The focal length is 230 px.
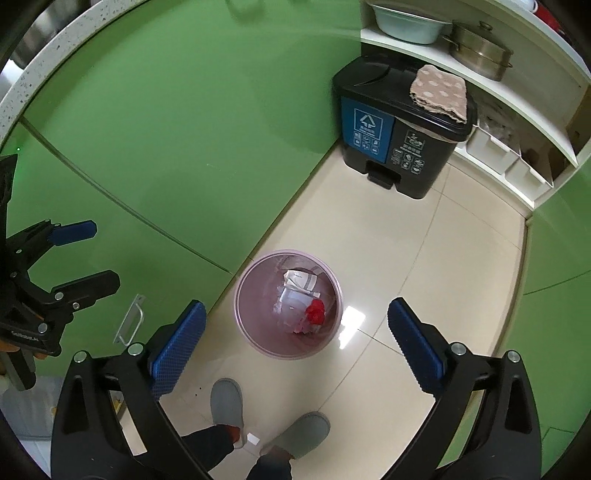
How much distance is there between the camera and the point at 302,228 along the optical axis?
773 millimetres

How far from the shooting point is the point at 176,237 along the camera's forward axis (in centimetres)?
40.2

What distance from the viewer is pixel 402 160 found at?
62.2 cm

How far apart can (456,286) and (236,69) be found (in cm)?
83.9

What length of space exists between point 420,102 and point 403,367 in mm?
739

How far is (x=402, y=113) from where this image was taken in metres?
0.454

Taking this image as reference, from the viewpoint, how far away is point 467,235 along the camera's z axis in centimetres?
66.2

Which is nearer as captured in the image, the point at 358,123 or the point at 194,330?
the point at 194,330

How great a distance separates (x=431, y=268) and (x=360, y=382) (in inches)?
16.85

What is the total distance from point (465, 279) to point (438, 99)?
0.575 metres

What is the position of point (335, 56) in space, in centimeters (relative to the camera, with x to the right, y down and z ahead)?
(11.5, -51.8, 48.5)

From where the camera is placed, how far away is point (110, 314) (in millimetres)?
309

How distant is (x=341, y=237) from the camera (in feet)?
2.430

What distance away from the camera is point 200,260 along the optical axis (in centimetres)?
50.3

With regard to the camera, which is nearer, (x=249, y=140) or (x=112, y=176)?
(x=112, y=176)

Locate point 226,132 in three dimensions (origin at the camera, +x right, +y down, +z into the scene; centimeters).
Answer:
(-12.5, -19.5, 37.3)

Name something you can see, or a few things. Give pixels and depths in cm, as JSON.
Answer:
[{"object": "round pink waste bin", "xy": [258, 339], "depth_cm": 42.4}, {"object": "black two-compartment pedal bin", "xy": [399, 129], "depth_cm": 52.1}]

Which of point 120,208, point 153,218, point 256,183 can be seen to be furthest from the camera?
point 256,183
